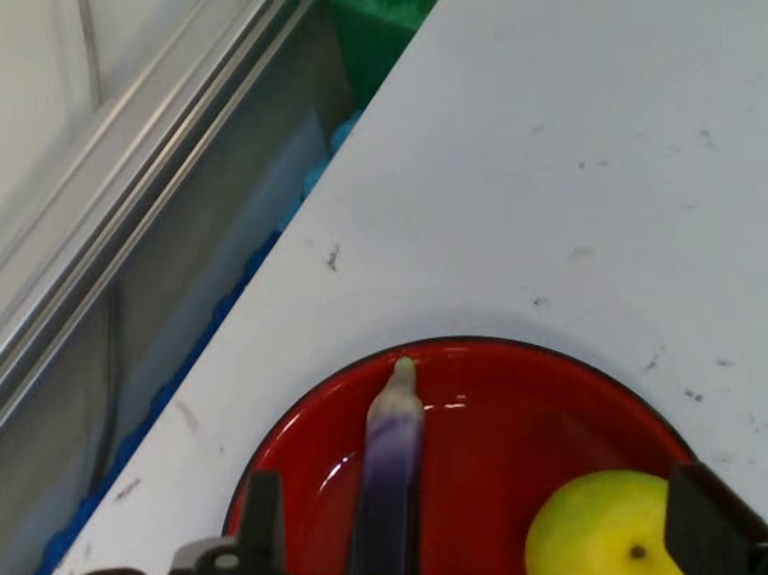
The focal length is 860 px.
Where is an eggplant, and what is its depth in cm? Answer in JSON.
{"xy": [390, 478], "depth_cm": 43.6}
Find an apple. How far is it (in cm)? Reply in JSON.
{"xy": [597, 558], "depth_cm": 36.8}
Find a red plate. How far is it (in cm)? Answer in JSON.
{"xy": [483, 401], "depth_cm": 46.5}
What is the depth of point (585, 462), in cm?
44.4
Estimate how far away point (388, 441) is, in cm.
44.2
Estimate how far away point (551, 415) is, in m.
0.453
